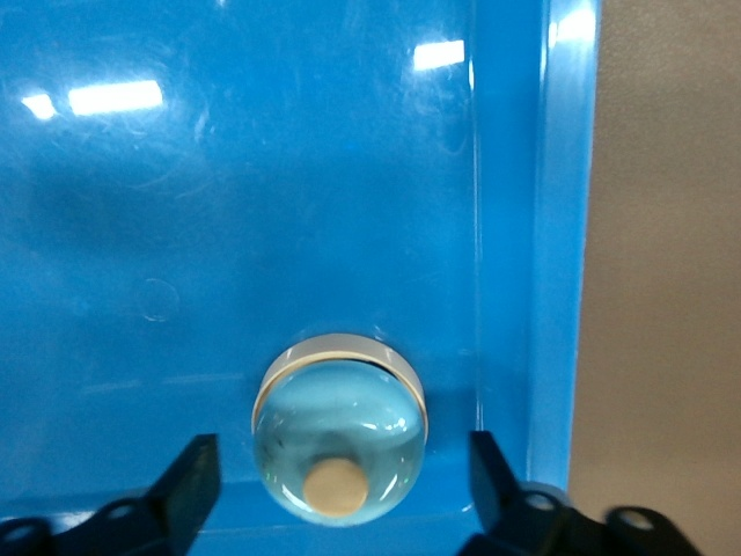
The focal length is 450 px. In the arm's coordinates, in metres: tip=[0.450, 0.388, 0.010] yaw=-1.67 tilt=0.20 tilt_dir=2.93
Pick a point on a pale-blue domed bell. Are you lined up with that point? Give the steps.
Pale-blue domed bell: at (340, 431)
Where the gripper would land: (343, 442)
Offset right in the image ≈ 0.001 m
Offset up in the image ≈ 0.020 m
Image right, in the arm's axes = (cos(yaw), sin(yaw)) = (cos(-1.67), sin(-1.67)) = (-0.099, -0.995)
Image up, in the arm's axes = (-sin(yaw), cos(yaw)) = (0.995, -0.099)
Move = offset right × image right + offset up × image up = 0.001 × (-0.099, -0.995) + 0.020 × (0.995, -0.099) = (0.020, -0.003) m
New position = tip + move = (0.450, 0.388) + (0.020, -0.003) = (0.470, 0.385) m
Length of the move = √(0.020² + (-0.003)²) = 0.02022 m
Lined up (within 0.02 m)? 0.02022 ≥ 0.02, so no
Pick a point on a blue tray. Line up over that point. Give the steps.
Blue tray: at (174, 232)
Where the gripper would land: (343, 442)
Offset right in the image ≈ -0.056 m
Offset up in the image ≈ 0.077 m
Image right, in the arm's axes = (cos(yaw), sin(yaw)) = (cos(-1.67), sin(-1.67)) = (-0.099, -0.995)
Image up, in the arm's axes = (-sin(yaw), cos(yaw)) = (0.995, -0.099)
Move = offset right × image right + offset up × image up = -0.056 × (-0.099, -0.995) + 0.077 × (0.995, -0.099) = (0.082, 0.048) m
New position = tip + move = (0.450, 0.388) + (0.082, 0.048) = (0.532, 0.436) m
Length of the move = √(0.082² + 0.048²) = 0.095 m
Lined up before the move (within 0.02 m)? 0.095 ≥ 0.02, so no
